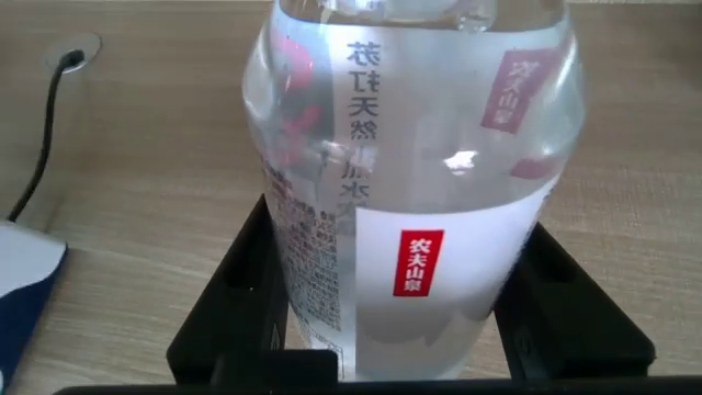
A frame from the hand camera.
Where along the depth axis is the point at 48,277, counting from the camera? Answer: 0.215 meters.
